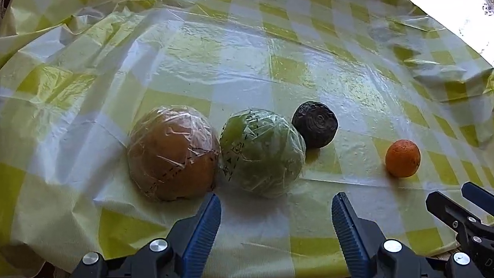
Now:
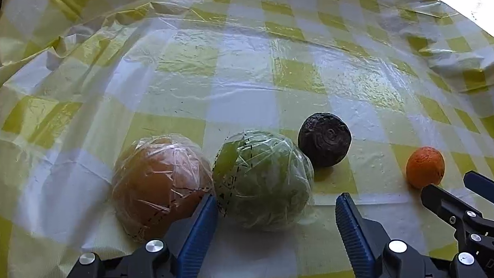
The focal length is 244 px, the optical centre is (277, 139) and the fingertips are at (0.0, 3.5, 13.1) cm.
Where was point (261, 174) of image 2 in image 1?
[265, 142]
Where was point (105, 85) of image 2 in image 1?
[121, 61]
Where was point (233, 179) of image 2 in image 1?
[241, 146]
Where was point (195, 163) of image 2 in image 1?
[208, 130]
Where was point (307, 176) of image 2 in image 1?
[301, 148]
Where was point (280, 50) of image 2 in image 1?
[276, 48]
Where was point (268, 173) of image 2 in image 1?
[271, 142]
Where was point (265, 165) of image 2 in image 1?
[269, 135]
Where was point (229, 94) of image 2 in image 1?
[231, 81]
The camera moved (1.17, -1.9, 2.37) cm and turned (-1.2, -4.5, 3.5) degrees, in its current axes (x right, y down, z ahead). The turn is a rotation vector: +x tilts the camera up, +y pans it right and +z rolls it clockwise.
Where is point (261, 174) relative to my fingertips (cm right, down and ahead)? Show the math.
Same point in image 1: (265, 142)
Lens distortion: small
Without the rotation = (265, 142) rotated by (1.2, 4.5, -3.5) degrees = (284, 137)
Parallax in y = 137 − 174 = -37 px
Pixels from centre = 137 − 139 = -2 px
Depth = (focal length × move down − pixels from centre × move ahead) / parallax = (244 × (-1.9) − (-2) × 2.37) / (-37) = (-463.6 − (-4.74)) / (-37) = -458.86 / (-37) = 12.4 cm
Right of the camera = (x − centre x) × depth / focal length = (261 − 277) × 12.4 / 244 = -0.8 cm
Down from the camera = (y − centre y) × depth / focal length = (174 − 139) × 12.4 / 244 = 1.8 cm
Offset = (right, down, depth) − fingertips = (-0.8, 1.8, 12.4) − (0.0, 3.5, 13.1) = (-0.8, -1.7, -0.7) cm
Would closing now pinch that exact spot? maybe
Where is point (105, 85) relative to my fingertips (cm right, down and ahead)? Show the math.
Same point in image 1: (121, 61)
Lens distortion: too large to triangulate
Depth ≈ 15.6 cm
Right of the camera ≈ -13.7 cm
Down from the camera ≈ -4.3 cm
Offset = (right, down, depth) − fingertips = (-13.7, -4.3, 15.6) − (0.0, 3.5, 13.1) = (-13.7, -7.8, 2.5) cm
Would closing now pinch that exact spot? no
